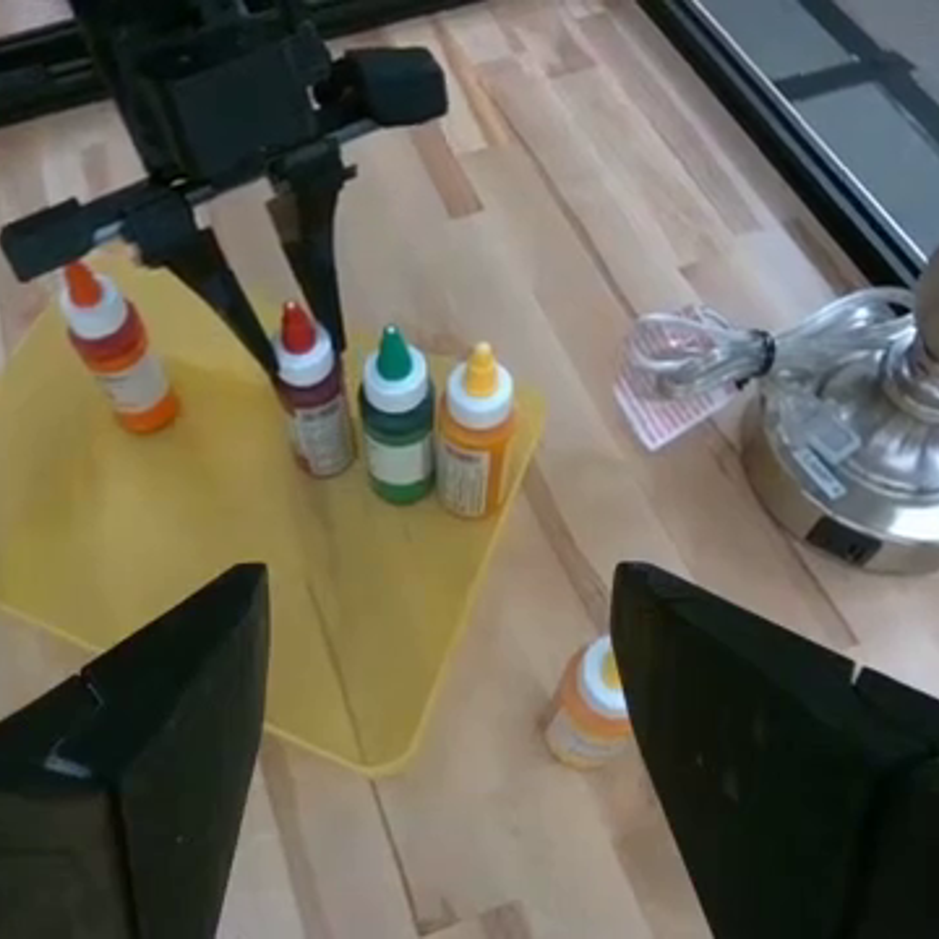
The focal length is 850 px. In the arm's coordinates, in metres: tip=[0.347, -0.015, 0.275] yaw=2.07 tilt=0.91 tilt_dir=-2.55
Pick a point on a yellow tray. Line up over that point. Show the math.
Yellow tray: at (66, 517)
Where the gripper would land: (479, 861)
Offset right in the picture ≈ -0.205 m
Offset up in the picture ≈ 0.162 m
Picture right, in the arm's axes = (cos(yaw), sin(yaw)) = (cos(2.07), sin(2.07)) = (-0.479, 0.878)
Picture up, in the arm's axes = (-sin(yaw), cos(yaw)) = (-0.878, -0.479)
Move = offset right × picture right + offset up × picture up = -0.205 × (-0.479, 0.878) + 0.162 × (-0.878, -0.479) = (-0.044, -0.258) m
New position = tip + move = (0.347, -0.015) + (-0.044, -0.258) = (0.303, -0.273) m
Distance to move = √((-0.044)² + (-0.258)²) = 0.262 m
Lined up before moving (within 0.02 m)? 0.262 ≥ 0.02, so no
